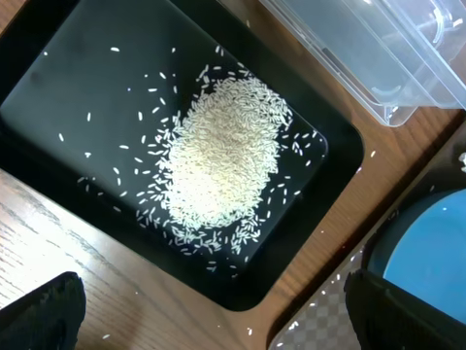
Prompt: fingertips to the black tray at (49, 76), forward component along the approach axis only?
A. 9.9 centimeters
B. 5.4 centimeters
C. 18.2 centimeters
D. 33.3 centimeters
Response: C.

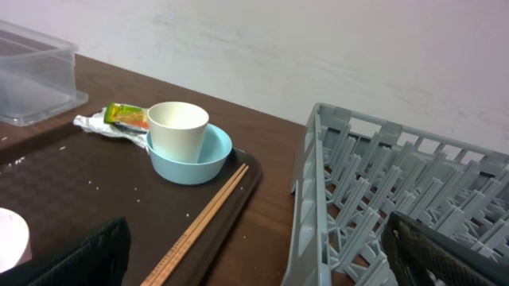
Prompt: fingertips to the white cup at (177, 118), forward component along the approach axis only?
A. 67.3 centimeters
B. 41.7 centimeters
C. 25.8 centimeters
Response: C.

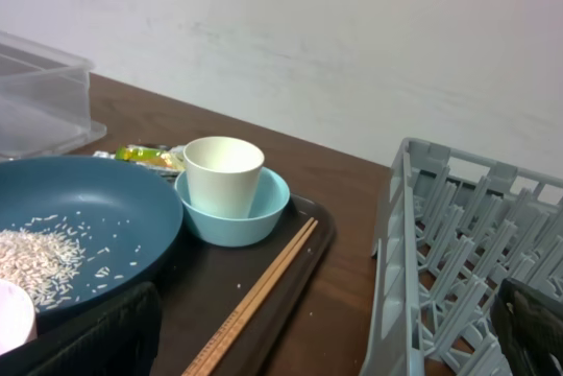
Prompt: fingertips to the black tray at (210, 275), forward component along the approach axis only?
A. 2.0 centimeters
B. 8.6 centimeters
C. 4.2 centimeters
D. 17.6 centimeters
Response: D.

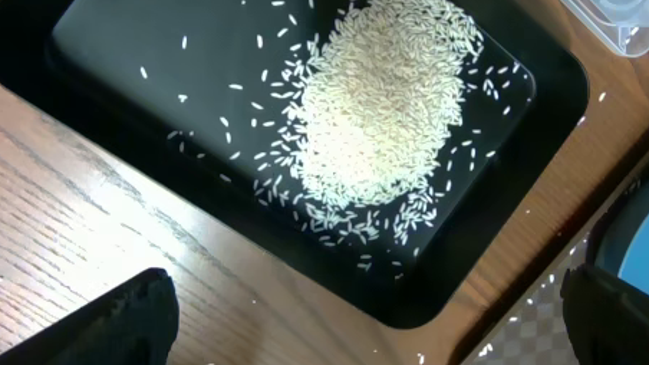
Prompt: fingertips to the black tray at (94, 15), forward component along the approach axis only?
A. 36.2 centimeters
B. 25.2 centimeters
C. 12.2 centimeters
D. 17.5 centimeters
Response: D.

